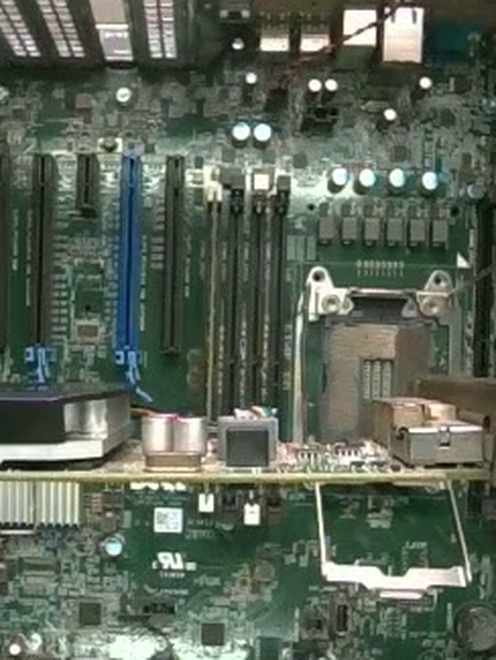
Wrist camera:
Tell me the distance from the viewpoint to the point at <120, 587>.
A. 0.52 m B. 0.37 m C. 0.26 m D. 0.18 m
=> B.
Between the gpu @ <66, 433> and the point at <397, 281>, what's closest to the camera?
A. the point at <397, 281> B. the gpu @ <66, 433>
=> B.
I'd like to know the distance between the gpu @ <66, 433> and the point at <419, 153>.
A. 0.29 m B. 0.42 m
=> A.
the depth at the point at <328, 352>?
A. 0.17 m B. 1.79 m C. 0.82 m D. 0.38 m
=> D.
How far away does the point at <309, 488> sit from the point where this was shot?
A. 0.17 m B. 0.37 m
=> B.
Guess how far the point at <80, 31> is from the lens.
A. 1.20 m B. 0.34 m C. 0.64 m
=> B.
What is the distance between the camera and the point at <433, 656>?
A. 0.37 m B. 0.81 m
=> A.
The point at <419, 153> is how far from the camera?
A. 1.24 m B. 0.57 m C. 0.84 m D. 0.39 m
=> D.
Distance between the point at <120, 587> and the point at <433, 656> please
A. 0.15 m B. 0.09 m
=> A.
